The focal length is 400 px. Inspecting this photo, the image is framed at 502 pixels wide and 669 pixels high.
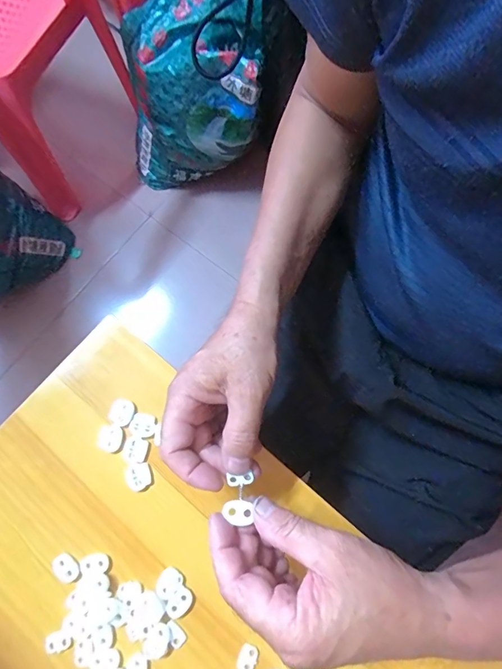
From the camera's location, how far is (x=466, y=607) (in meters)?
0.218

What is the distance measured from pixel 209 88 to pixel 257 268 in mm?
558

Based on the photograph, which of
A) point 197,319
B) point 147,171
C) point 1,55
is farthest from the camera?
point 197,319

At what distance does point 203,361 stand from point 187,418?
4.1cm

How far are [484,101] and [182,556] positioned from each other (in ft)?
1.208

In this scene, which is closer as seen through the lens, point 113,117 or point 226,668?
point 226,668

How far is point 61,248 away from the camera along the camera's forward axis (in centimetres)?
89.5

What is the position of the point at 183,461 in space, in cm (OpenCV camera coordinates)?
(-4.6, 8.7, 27.2)

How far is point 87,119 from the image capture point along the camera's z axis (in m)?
0.995

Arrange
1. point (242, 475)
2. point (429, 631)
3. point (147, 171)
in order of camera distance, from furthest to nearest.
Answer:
1. point (147, 171)
2. point (242, 475)
3. point (429, 631)

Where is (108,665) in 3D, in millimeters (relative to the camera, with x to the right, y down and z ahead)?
(-110, 256, 307)

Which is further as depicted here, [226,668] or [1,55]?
[1,55]

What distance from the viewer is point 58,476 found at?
33.9 cm

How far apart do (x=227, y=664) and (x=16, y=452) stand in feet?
0.795

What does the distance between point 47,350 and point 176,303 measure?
32.1 centimetres

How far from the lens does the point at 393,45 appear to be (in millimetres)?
213

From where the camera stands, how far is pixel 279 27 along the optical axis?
2.254 ft

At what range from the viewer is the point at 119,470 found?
342 millimetres

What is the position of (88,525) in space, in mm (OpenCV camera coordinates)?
(-136, 159, 332)

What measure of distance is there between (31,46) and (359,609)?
3.070 ft

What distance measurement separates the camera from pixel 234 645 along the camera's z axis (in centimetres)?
31.2

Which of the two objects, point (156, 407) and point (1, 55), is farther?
point (1, 55)

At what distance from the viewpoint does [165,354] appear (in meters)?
1.008
